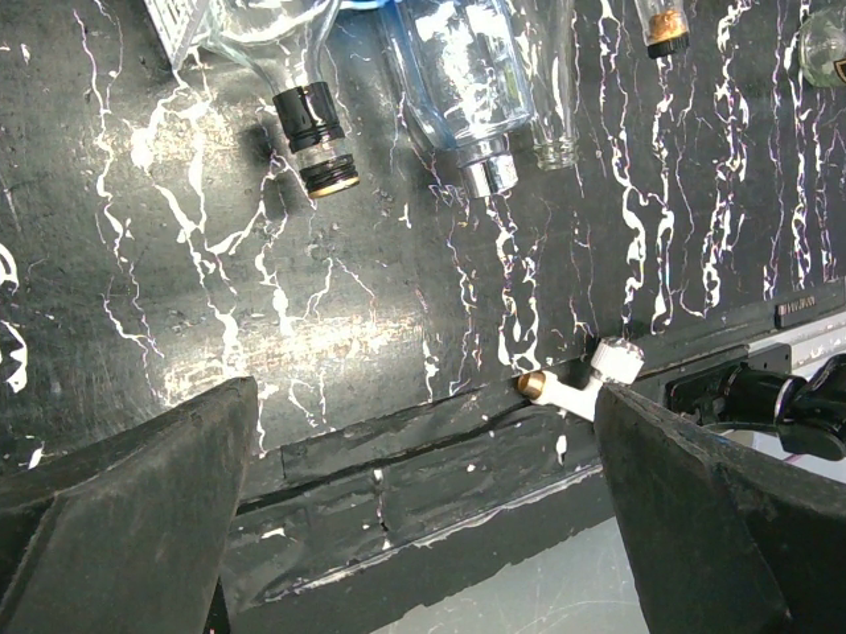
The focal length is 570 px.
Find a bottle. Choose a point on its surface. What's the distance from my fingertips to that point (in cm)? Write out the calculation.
Where the fingertips would meet: pixel (423, 390), depth ≈ 14.9 cm
Bottle: pixel (456, 60), depth ≈ 30.8 cm
Ahead = object depth - fingertip depth = 30.8 - 14.9 = 15.9 cm
Right of the fingertips ≈ 1.5 cm
Down from the fingertips ≈ -16.0 cm
Total distance = √(ahead² + right² + down²) = √(15.9² + 1.5² + (-16.0)²) = 22.6 cm
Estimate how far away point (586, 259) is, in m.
0.47
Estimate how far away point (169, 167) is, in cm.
30.9
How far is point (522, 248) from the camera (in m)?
0.43
